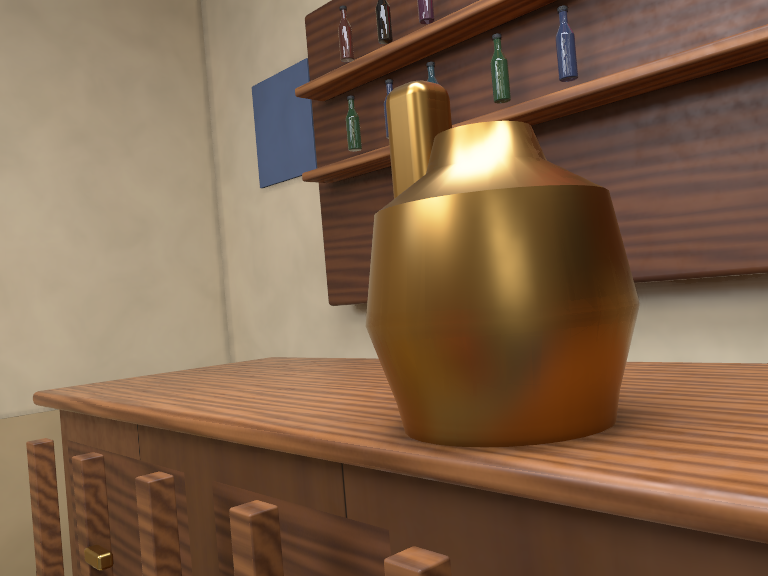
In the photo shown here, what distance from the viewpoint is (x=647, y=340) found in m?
2.211

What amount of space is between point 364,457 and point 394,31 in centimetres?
210.5

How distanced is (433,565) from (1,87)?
343.2 centimetres

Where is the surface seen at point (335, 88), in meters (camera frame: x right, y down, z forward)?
(-0.205, -0.845, 2.925)

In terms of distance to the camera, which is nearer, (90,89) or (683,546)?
(683,546)

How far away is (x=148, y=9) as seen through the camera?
3.927 meters

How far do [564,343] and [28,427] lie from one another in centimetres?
316.3

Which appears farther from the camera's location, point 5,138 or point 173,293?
point 173,293

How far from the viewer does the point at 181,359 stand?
392.1cm

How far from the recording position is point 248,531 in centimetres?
116.2

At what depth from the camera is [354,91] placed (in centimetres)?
295.4

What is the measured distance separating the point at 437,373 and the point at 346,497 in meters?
0.401

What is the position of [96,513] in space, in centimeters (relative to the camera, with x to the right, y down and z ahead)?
(-73.3, 57.5, 176.2)

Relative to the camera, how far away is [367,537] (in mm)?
1215

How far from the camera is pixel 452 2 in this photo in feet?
8.304

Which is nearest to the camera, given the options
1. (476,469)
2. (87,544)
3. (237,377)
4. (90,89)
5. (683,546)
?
(683,546)

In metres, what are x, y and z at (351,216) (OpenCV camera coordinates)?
(-0.142, -0.312, 3.014)

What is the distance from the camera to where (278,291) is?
3.721 meters

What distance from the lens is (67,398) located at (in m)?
2.138

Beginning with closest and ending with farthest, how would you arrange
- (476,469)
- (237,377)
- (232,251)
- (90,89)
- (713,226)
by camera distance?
(476,469) < (713,226) < (237,377) < (90,89) < (232,251)

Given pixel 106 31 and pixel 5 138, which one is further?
pixel 106 31

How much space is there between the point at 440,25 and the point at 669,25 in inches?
29.82

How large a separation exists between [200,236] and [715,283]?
113.74 inches
